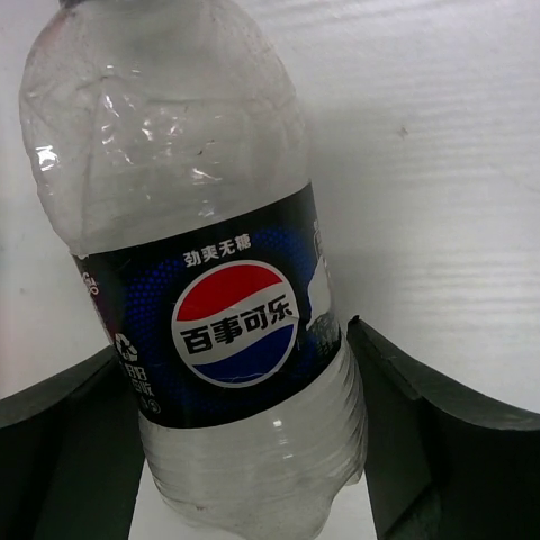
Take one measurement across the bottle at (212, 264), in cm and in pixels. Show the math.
Actual size ≈ 5.1 cm
Edge pixels: (90, 292), (319, 241)
Size in the image = √((319 - 90)² + (292 - 241)²) = 235 px
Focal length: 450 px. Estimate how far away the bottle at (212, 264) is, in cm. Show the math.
Distance from the camera = focal length × actual size / size in the image = 450 × 5.1 / 235 = 9.8 cm
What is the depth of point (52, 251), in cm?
15.8
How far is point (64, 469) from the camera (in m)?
0.077
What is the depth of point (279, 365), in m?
0.096
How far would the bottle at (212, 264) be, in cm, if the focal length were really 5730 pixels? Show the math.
Distance from the camera = focal length × actual size / size in the image = 5730 × 5.1 / 235 = 124.4 cm
